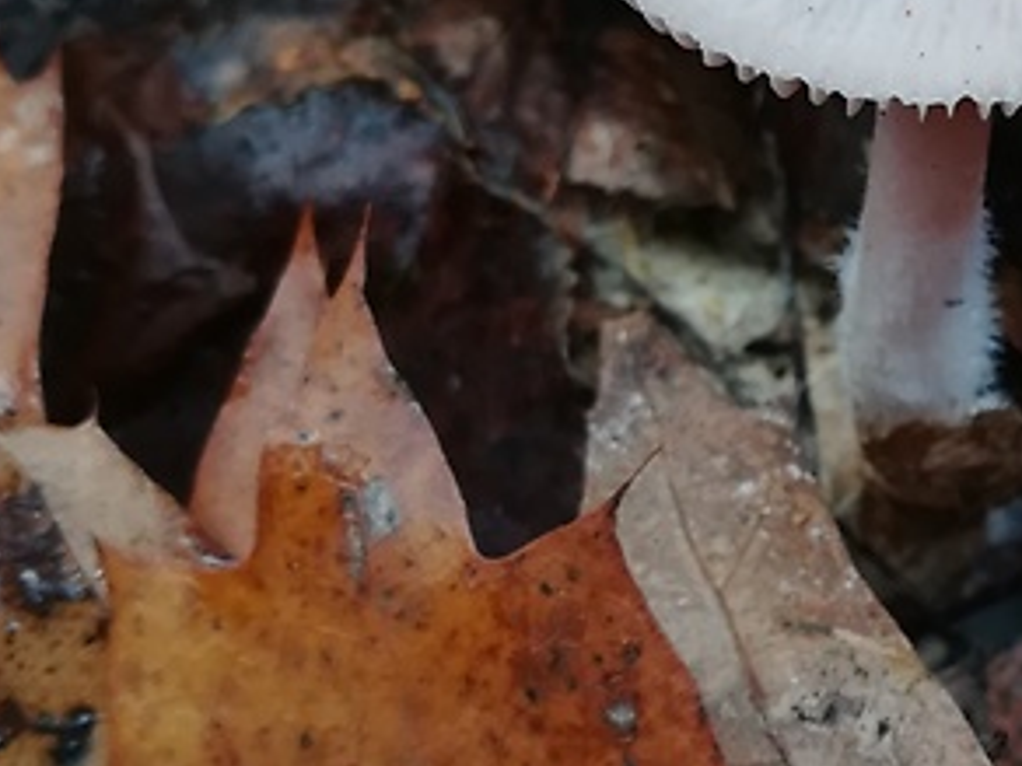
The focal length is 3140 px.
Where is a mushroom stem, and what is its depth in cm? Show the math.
Position in the image: (922, 274)
Edges: (911, 421), (932, 113)
Apparent span = sqrt((932 - 911)^2 + (421 - 113)^2) = 309 px
Actual span: about 1.7 cm
Depth = focal length * actual span / apparent span = 3140 * 1.7 / 309 = 17.3 cm
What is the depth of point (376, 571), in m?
0.144
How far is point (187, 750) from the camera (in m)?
0.142
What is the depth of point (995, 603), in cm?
17.9
